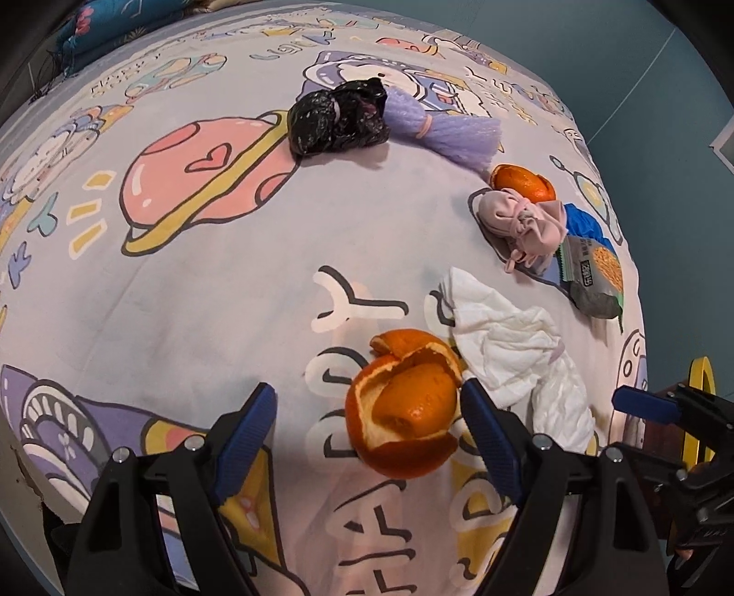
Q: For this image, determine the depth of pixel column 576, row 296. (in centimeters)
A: 18.4
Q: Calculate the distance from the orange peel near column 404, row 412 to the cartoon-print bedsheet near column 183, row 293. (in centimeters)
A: 12.3
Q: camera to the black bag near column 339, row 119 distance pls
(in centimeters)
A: 16.9
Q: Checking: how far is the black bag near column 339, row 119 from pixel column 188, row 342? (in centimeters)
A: 17.5
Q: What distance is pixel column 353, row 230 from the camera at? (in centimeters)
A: 16.6
